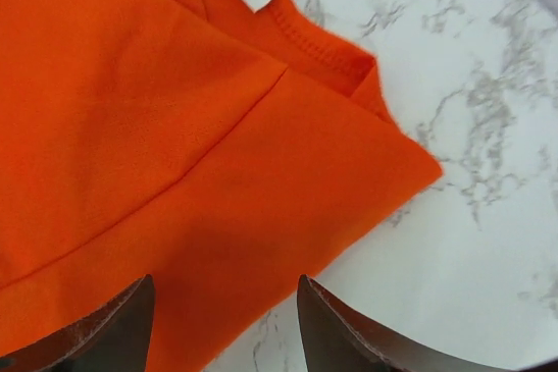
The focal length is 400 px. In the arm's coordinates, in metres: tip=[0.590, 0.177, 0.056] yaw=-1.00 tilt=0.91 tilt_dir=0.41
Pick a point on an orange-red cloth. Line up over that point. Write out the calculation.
Orange-red cloth: pixel (101, 141)
Where the gripper would land: (215, 284)
Error right in the image ≈ -0.047 m
Error up in the image ≈ 0.059 m
Image right, in the arm's axes = (cos(yaw), sin(yaw)) = (cos(-1.00), sin(-1.00)) = (0.540, -0.841)
Image up, in the arm's axes = (-sin(yaw), cos(yaw)) = (0.841, 0.540)
Move = error right × image right + error up × image up = -0.047 × (0.540, -0.841) + 0.059 × (0.841, 0.540) = (0.024, 0.071) m
Target = tip + move = (0.590, 0.177) + (0.024, 0.071) = (0.614, 0.248) m
Length of the move = √(0.024² + 0.071²) = 0.075 m
Lined up before the move (within 0.02 m)? 0.075 ≥ 0.02, so no
